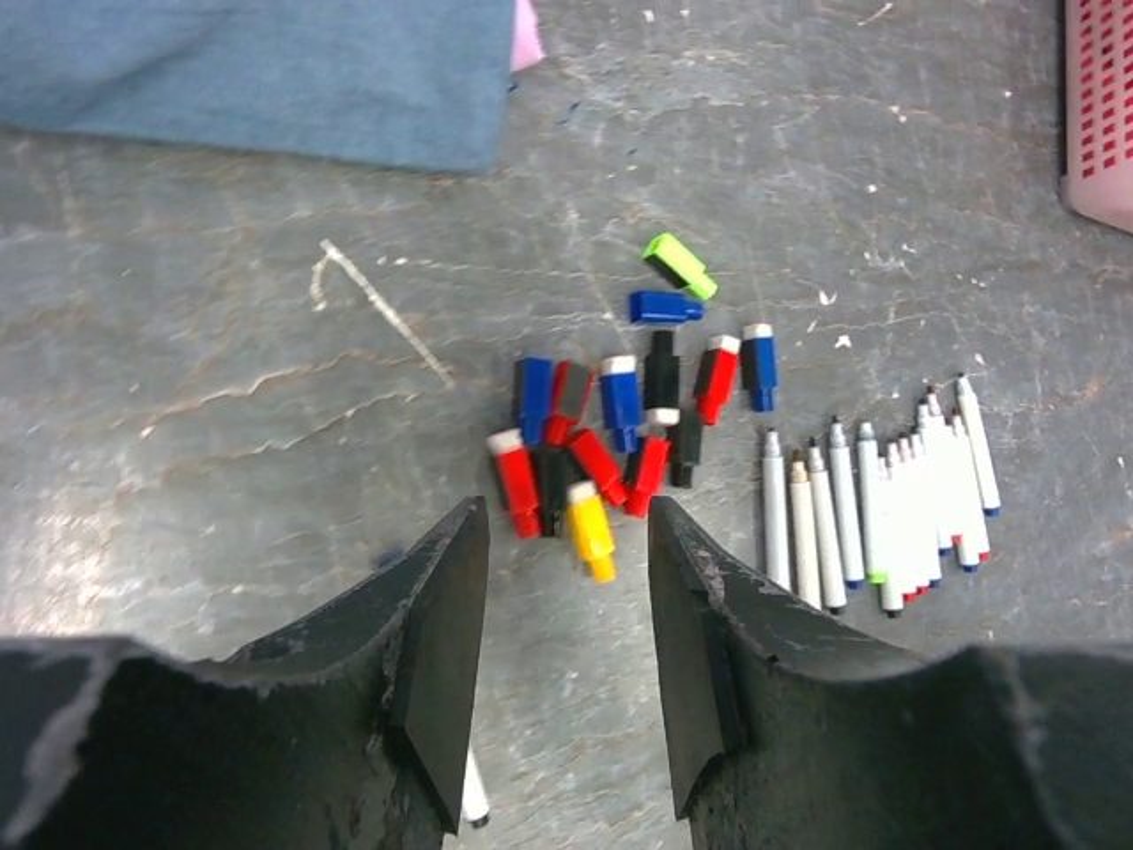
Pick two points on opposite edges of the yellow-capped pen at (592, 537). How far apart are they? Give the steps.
Physical size ≈ 4.2 cm
Edge pixels: (577, 483), (605, 582)
Size in the image = sqrt((605 - 577)^2 + (582 - 483)^2) = 103 px
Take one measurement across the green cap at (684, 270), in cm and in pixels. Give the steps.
Physical size ≈ 3.6 cm
Edge pixels: (652, 241), (711, 295)
Size in the image = sqrt((711 - 652)^2 + (295 - 241)^2) = 80 px
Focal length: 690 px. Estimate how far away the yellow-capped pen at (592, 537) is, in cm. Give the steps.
Depth = focal length * physical size / size in the image = 690 * 4.2 / 103 = 28.1 cm
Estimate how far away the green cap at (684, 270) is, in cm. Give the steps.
Depth = focal length * physical size / size in the image = 690 * 3.6 / 80 = 31.1 cm
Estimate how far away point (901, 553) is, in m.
0.356
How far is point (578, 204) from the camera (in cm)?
29.4
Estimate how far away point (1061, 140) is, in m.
0.458
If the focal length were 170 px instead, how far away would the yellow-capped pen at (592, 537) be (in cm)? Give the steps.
Depth = focal length * physical size / size in the image = 170 * 4.2 / 103 = 6.9 cm
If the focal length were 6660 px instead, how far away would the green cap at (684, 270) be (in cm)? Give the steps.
Depth = focal length * physical size / size in the image = 6660 * 3.6 / 80 = 299.7 cm
